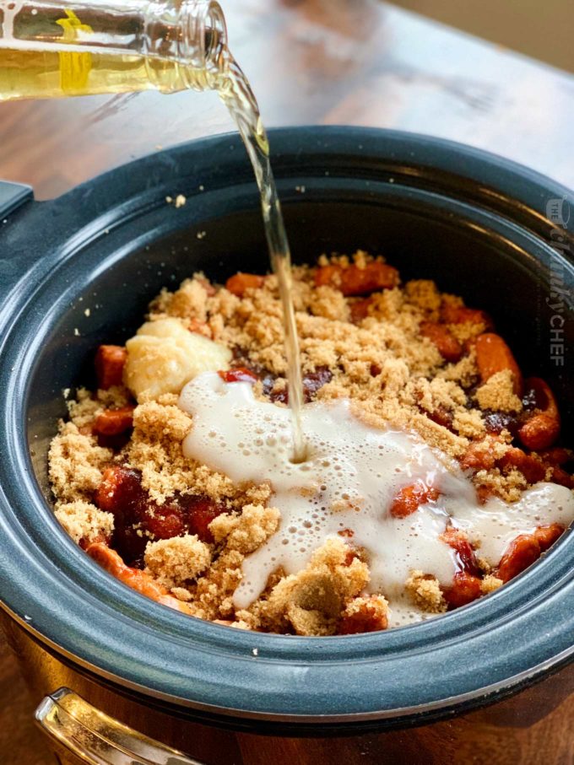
Input: depth from camera for the pouring liquid stream
I need it in centimeters.
Output: 50.9 cm
Input: Longest side of the pouring liquid stream — how long, in centimeters?
Output: 14.0 cm
